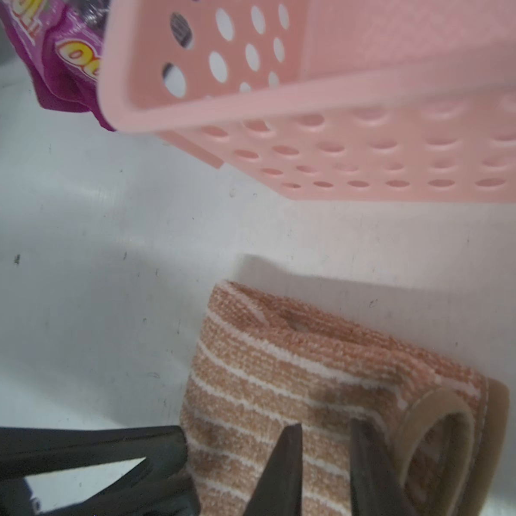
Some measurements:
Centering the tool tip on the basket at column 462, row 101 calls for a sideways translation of 3.0 cm to the right.
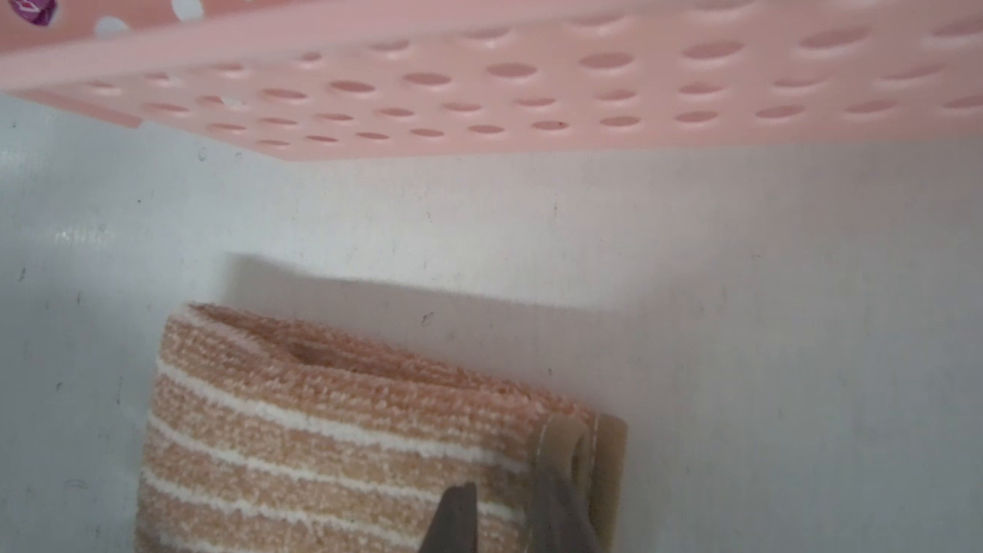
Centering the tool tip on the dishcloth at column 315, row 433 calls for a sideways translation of 3.7 cm to the left.
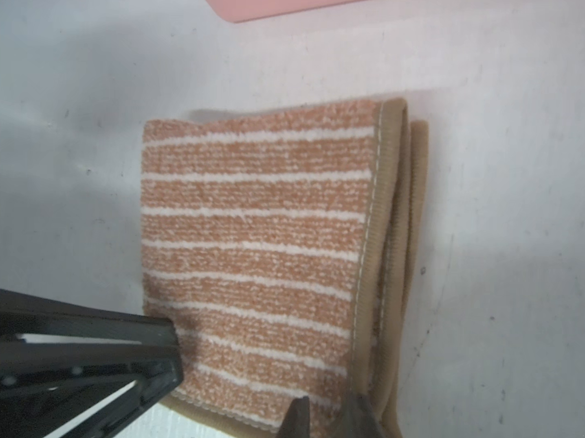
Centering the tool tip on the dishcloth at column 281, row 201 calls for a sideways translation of 1.1 cm to the left.
